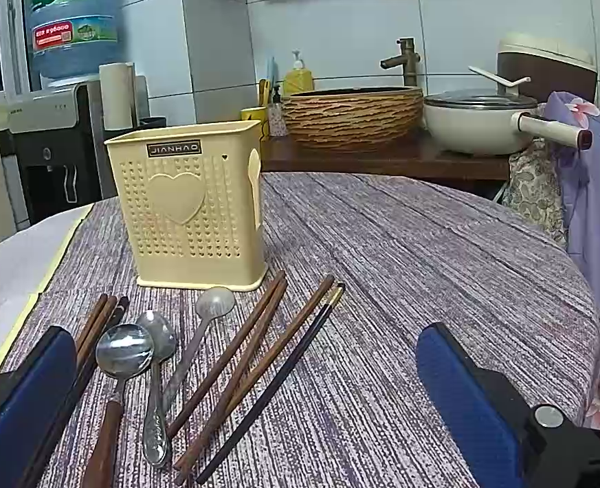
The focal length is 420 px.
So which is further, pixel (343, 300) or pixel (118, 226)?
=> pixel (118, 226)
So which is further, pixel (584, 225) or pixel (387, 126)?
=> pixel (387, 126)
So which is further, pixel (51, 226) or pixel (544, 44)?
=> pixel (544, 44)
Report the point-to-point distance between pixel (51, 226) and pixel (343, 300). Use mm. Just the number.
=> 502
I'd like the distance from the camera to pixel (7, 165). Use mm. Just the number.
=> 998
Quick check: how far is pixel (584, 225) from pixel (387, 126)? Use mm. Just the number.
=> 501
